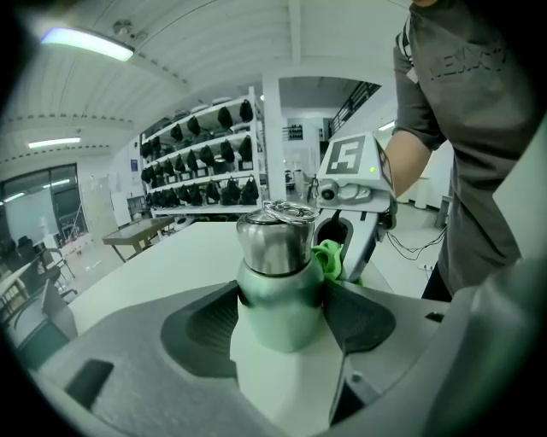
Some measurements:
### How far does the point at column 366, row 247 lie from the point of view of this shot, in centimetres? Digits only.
11.8

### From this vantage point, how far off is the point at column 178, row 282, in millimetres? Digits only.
184

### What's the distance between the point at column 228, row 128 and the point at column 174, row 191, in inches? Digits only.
44.9

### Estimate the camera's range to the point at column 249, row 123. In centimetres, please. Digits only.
119.3

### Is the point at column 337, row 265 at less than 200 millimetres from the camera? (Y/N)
Y.

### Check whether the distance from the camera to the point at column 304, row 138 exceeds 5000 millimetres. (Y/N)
Y.

